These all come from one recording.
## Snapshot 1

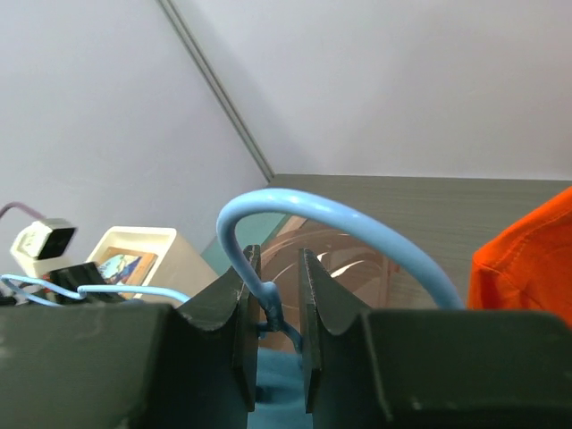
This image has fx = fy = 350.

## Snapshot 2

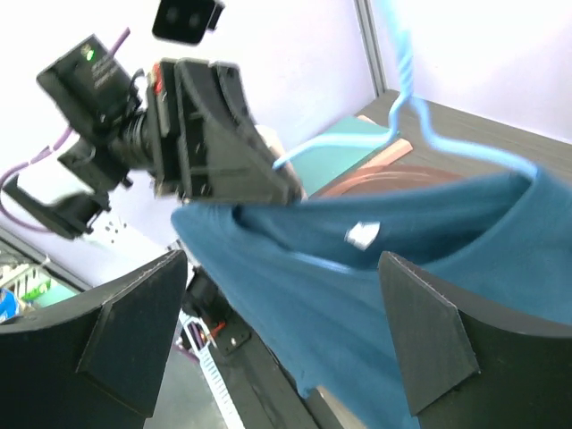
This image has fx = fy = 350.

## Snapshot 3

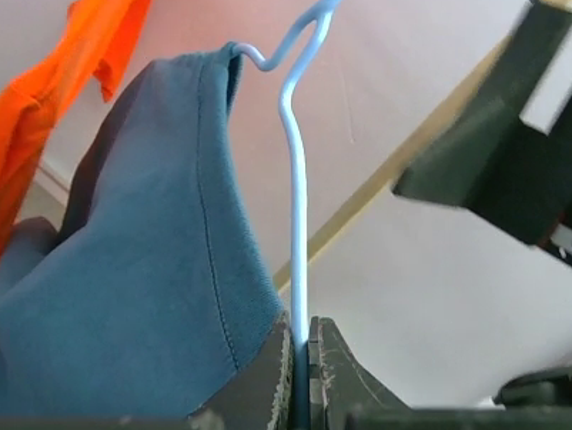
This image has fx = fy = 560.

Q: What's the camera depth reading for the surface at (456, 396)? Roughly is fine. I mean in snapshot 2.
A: Looks like 8 centimetres.
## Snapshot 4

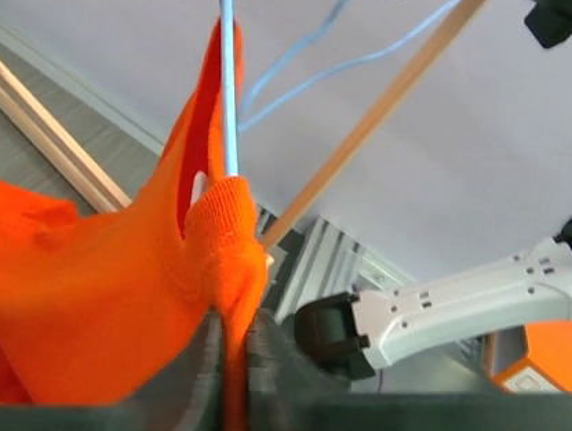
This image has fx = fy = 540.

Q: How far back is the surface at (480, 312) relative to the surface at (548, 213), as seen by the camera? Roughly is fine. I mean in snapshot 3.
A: 51 centimetres, approximately.
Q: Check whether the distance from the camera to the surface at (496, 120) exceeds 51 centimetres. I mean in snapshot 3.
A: no
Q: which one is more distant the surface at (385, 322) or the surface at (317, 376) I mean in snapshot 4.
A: The more distant is the surface at (385, 322).
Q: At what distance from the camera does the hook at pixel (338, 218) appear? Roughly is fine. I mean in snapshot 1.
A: The camera is 7 centimetres from the hook at pixel (338, 218).
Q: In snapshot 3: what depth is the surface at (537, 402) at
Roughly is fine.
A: Maybe 50 centimetres.
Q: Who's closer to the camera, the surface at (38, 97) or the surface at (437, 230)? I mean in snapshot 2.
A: Looks like the surface at (437, 230).
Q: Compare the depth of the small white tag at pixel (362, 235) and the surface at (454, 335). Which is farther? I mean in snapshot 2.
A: I'd go with the small white tag at pixel (362, 235).
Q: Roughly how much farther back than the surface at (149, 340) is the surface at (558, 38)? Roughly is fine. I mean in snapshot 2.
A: Roughly 50 centimetres farther from the camera.
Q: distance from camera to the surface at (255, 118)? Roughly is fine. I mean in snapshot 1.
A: It's 106 centimetres away.
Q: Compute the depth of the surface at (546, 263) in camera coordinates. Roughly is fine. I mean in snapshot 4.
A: It's about 47 centimetres away.
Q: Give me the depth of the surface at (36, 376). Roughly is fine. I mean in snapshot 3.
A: Around 22 centimetres.
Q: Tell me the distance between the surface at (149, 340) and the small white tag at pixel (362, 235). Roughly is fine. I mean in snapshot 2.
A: They're about 14 centimetres apart.
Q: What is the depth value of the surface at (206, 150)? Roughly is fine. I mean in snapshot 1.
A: Looks like 104 centimetres.
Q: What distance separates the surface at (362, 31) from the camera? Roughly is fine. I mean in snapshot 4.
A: The depth is 68 centimetres.
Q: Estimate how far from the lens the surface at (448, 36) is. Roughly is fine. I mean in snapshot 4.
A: The camera is 36 centimetres from the surface at (448, 36).
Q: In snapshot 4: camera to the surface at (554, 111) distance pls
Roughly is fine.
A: 67 centimetres from the camera.
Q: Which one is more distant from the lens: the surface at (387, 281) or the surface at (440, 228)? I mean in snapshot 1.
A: I'd go with the surface at (440, 228).
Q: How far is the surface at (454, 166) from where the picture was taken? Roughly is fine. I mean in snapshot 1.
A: The depth is 81 centimetres.
